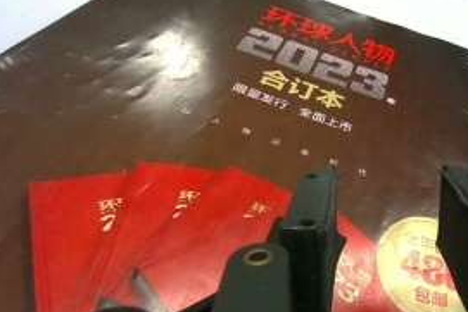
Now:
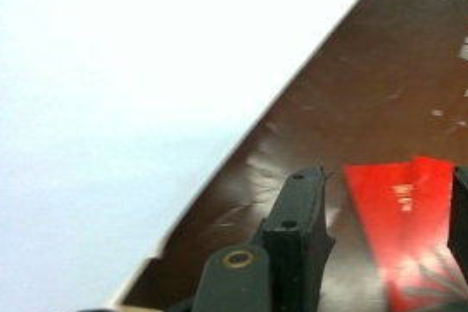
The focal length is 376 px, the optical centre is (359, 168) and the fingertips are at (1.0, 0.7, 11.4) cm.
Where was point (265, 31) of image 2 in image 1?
out of view
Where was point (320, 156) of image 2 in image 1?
out of view
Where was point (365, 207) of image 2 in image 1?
[45, 231]
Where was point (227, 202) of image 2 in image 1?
out of view
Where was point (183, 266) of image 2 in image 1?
out of view
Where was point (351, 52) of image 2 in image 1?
[84, 46]
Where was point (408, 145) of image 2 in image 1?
[135, 150]
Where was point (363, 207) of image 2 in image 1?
[42, 232]
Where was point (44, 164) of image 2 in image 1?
out of view
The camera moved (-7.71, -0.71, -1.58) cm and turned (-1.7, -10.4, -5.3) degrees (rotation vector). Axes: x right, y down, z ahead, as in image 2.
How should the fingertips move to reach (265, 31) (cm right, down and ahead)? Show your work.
Match in image 1: out of view, so can't triangulate
Depth ≈ 19.3 cm
Right of the camera = (x − centre x) × depth / focal length = (265 − 359) × 19.3 / 376 = -4.8 cm
Down from the camera = (y − centre y) × depth / focal length = (31 − 168) × 19.3 / 376 = -7.0 cm
Offset = (right, down, depth) − fingertips = (-4.8, -7.0, 19.3) − (1.0, 0.7, 11.4) = (-5.8, -7.7, 7.9) cm
Between the fingers? no
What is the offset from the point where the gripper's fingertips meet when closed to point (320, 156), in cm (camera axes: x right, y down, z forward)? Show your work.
Match in image 1: out of view, so can't triangulate
Depth ≈ 15.3 cm
Right of the camera = (x − centre x) × depth / focal length = (320 − 359) × 15.3 / 376 = -1.6 cm
Down from the camera = (y − centre y) × depth / focal length = (156 − 168) × 15.3 / 376 = -0.5 cm
Offset = (right, down, depth) − fingertips = (-1.6, -0.5, 15.3) − (1.0, 0.7, 11.4) = (-2.6, -1.2, 3.9) cm
Between the fingers? no
